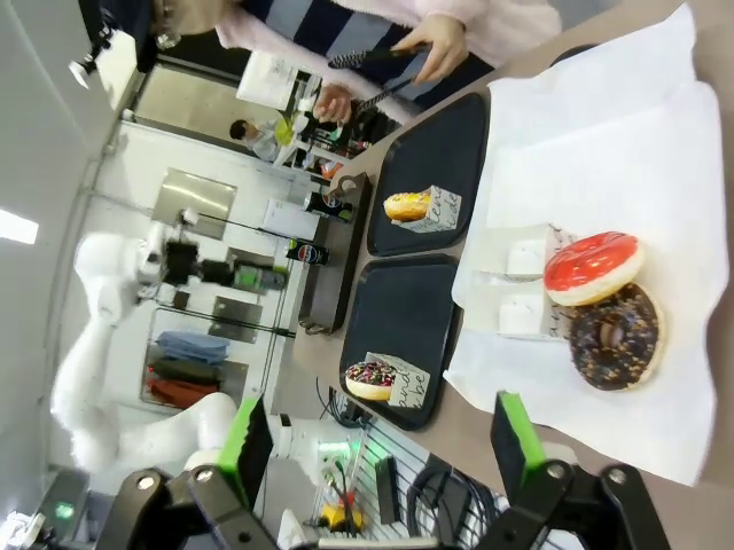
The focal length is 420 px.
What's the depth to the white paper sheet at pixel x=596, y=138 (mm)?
355 mm.

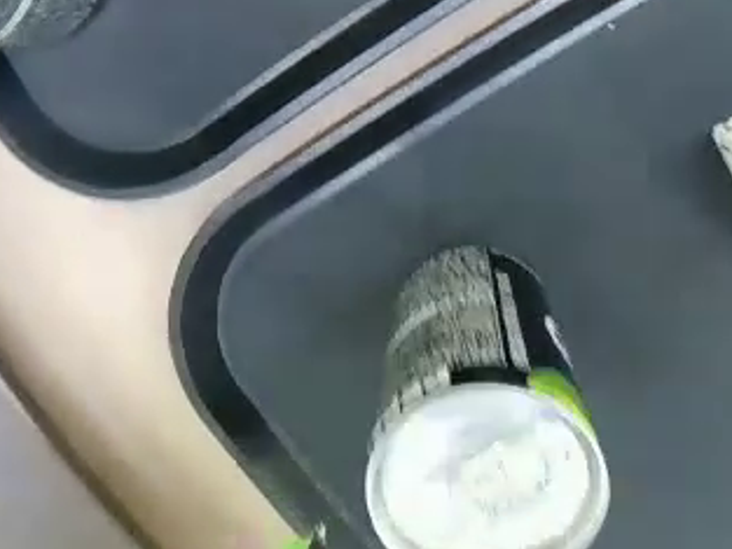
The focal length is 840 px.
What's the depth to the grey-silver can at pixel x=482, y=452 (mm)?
174 mm.

